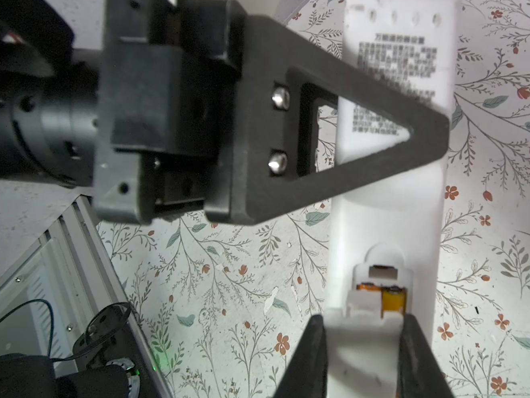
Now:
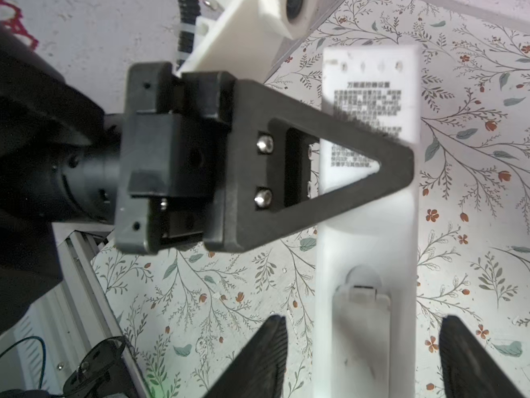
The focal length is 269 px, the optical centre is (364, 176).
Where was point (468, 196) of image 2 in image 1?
[494, 173]
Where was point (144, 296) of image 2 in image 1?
[148, 263]
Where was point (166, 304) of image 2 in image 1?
[170, 273]
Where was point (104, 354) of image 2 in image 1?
[110, 318]
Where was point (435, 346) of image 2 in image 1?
[448, 334]
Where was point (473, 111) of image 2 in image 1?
[504, 75]
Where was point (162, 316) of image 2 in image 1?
[165, 284]
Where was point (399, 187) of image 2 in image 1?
[431, 159]
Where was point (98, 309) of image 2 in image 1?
[104, 274]
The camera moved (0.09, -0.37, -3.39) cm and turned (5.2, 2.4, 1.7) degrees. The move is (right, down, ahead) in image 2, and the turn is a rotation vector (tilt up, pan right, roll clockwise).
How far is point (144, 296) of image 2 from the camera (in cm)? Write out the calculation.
In image 1: (148, 263)
Lens distortion: small, but non-square pixels can throw off triangulation
Estimated depth ≈ 38.9 cm
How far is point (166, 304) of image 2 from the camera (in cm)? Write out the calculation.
In image 1: (170, 273)
Lens distortion: small, but non-square pixels can throw off triangulation
Estimated depth ≈ 37.7 cm
